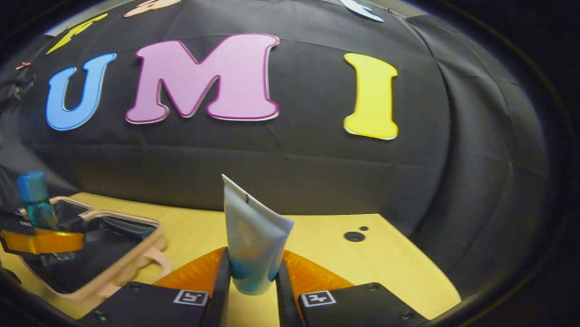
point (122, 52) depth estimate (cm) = 33
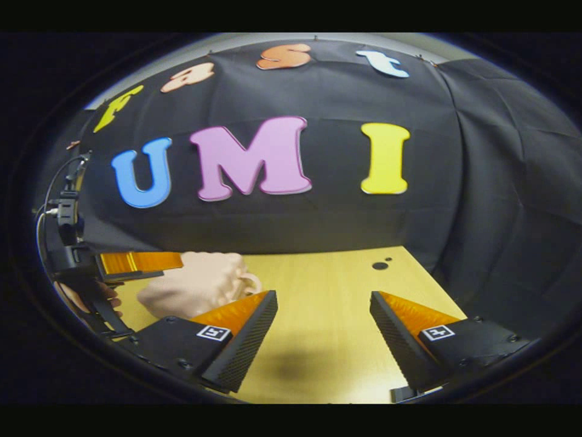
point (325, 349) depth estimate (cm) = 31
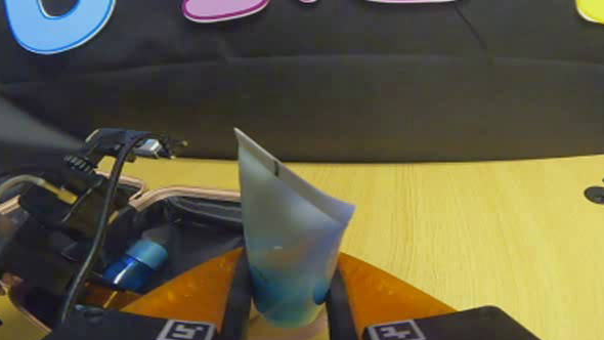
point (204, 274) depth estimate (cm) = 12
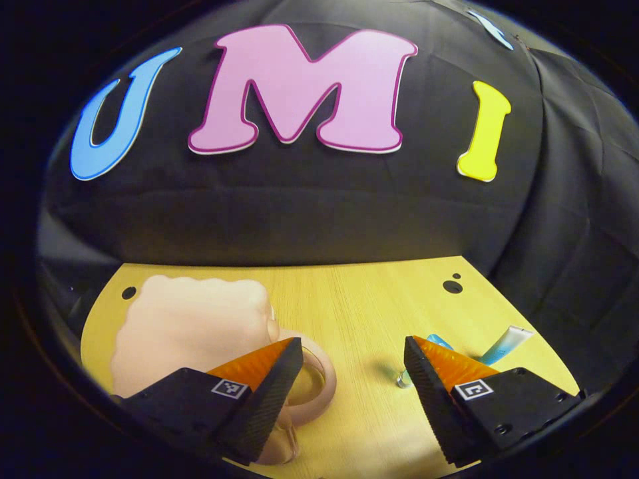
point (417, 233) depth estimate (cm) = 48
